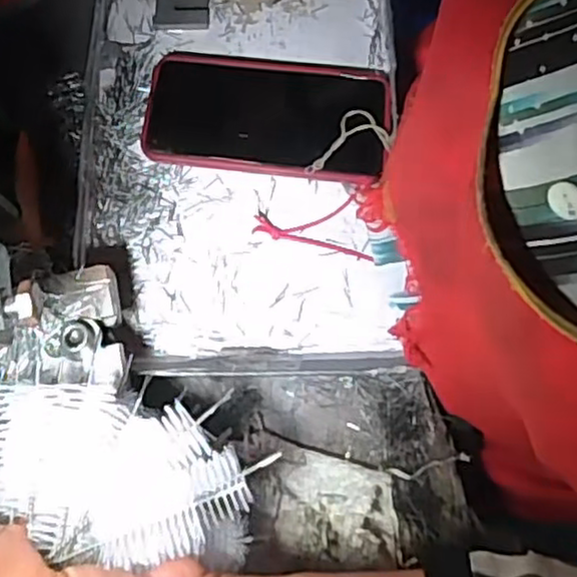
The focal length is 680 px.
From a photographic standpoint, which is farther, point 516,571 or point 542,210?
point 516,571

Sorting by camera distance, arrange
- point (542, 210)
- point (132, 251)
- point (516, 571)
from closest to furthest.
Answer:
point (542, 210)
point (516, 571)
point (132, 251)

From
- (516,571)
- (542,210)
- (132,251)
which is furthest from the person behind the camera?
(132,251)

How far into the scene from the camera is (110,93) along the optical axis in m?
0.45

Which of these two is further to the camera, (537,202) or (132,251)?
(132,251)

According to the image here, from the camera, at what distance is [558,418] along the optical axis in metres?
0.26

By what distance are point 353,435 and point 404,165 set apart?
17.4 centimetres

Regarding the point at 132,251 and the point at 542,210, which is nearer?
the point at 542,210

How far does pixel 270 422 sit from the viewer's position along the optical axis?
0.43 metres

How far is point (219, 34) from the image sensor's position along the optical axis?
458mm

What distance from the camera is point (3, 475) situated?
317mm

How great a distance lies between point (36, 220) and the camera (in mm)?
380

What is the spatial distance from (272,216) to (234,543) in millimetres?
185

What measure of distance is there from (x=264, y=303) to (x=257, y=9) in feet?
0.69

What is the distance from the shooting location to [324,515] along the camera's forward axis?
0.41m

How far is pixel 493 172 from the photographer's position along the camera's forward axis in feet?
0.83

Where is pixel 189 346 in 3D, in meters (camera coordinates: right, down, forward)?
(-0.060, 0.030, 0.425)

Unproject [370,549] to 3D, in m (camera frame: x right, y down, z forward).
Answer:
(0.040, 0.126, 0.396)

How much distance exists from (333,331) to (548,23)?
0.25 m

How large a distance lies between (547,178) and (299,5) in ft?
0.96

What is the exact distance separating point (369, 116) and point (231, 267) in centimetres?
13.1

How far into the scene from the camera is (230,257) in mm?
433

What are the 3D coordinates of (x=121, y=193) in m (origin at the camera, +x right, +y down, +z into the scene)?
(-0.110, -0.064, 0.435)
